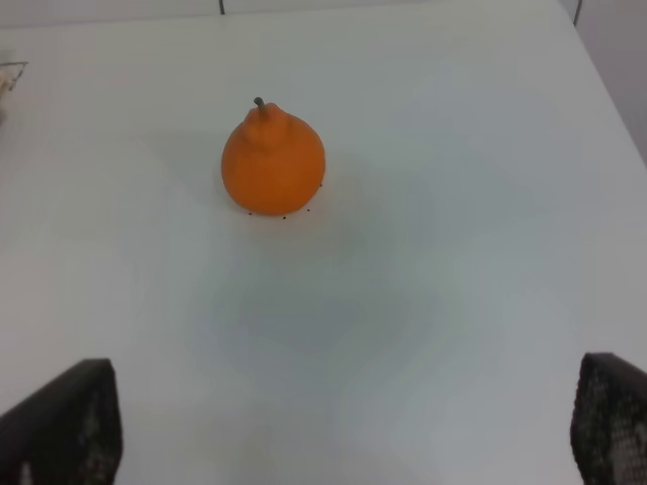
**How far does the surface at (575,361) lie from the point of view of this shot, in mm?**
roughly 407 millimeters

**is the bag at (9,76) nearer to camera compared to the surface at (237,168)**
no

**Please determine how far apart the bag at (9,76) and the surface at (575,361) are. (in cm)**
roughly 59.7 centimeters

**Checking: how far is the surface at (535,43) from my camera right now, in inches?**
roughly 25.8 inches

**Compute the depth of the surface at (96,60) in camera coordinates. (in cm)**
roughly 65.8 centimeters

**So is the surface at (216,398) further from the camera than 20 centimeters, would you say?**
yes

